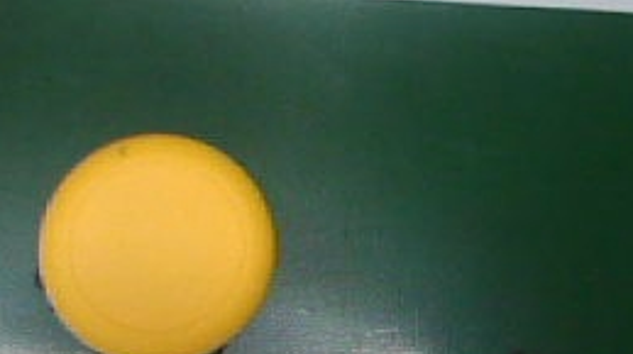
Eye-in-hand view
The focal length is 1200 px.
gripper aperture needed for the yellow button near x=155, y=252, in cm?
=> 3.8
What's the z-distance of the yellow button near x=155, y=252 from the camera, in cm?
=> 18.8
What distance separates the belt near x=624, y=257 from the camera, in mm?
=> 282
